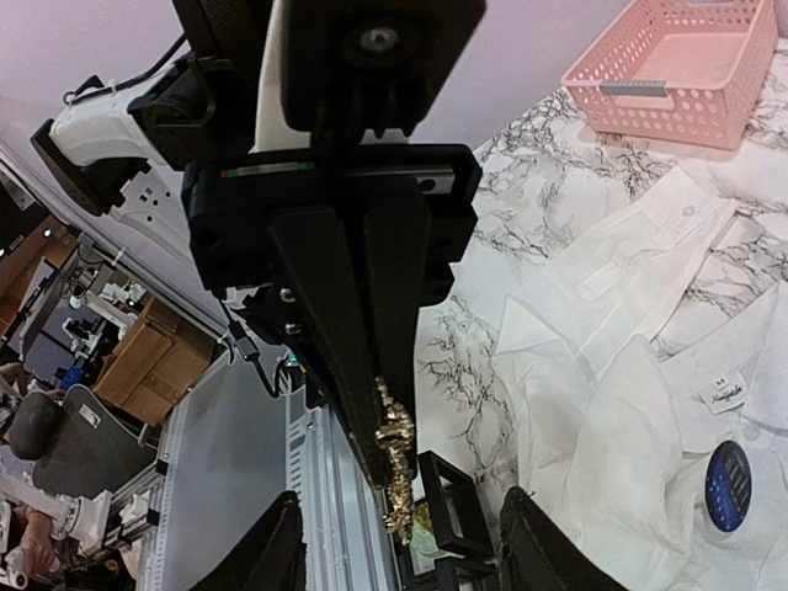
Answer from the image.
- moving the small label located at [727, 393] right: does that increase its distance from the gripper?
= Yes
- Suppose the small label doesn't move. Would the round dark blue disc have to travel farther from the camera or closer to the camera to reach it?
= farther
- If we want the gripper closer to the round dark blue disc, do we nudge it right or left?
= right
